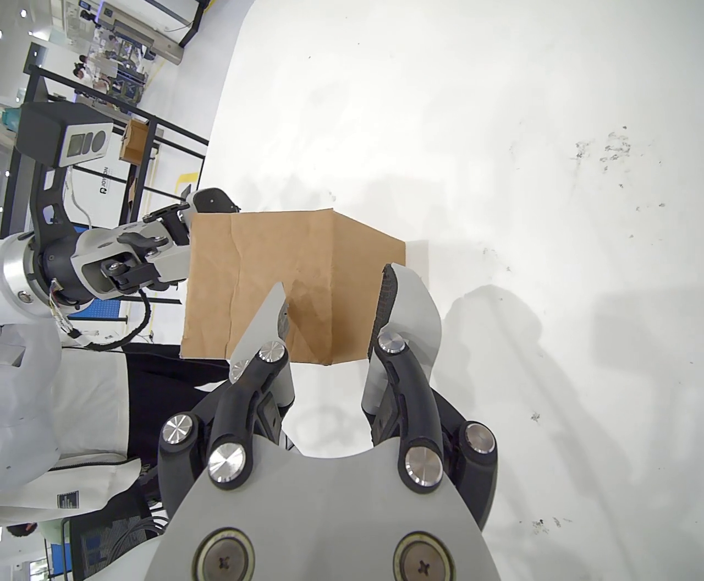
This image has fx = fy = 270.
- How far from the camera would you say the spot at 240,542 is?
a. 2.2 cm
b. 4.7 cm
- b. 4.7 cm
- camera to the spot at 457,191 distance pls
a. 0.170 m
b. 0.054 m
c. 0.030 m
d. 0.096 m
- a. 0.170 m
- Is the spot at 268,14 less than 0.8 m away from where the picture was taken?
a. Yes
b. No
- a. Yes
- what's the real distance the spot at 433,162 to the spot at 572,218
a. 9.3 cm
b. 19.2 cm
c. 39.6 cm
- a. 9.3 cm
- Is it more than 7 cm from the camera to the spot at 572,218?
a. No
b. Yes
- b. Yes
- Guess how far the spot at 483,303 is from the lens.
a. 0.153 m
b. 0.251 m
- a. 0.153 m
